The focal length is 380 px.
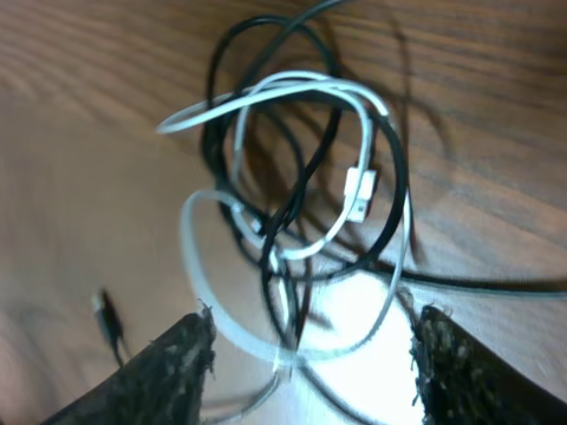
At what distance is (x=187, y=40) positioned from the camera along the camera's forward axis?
0.236m

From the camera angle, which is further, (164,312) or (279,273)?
(164,312)

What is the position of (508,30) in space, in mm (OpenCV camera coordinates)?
(93, -75, 152)

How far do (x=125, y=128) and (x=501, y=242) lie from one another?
246 mm

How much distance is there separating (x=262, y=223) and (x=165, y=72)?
0.121 m

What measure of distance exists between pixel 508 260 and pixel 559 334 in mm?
37

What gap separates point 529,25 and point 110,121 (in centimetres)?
26.1

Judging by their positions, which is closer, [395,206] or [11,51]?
[395,206]

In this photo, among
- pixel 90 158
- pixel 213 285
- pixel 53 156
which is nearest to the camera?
pixel 213 285

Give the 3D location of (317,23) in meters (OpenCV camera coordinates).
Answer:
(0.017, -0.096, 0.193)

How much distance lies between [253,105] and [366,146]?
0.073 m

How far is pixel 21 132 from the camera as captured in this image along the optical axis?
342 millimetres

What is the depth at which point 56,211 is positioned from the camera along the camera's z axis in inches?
13.06

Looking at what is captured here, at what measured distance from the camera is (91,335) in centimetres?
33.2

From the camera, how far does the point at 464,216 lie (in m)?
0.170

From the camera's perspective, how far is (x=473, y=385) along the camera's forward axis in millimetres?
64

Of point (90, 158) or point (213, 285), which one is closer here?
point (213, 285)

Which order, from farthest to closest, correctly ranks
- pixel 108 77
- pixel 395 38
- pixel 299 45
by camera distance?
pixel 108 77 > pixel 299 45 > pixel 395 38

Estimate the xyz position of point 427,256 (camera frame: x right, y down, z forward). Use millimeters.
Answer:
(69, 21, 181)

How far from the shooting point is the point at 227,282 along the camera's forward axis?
0.247 m

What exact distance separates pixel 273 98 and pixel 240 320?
5.43 inches

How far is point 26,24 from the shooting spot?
1.039ft

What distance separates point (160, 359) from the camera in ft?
0.234
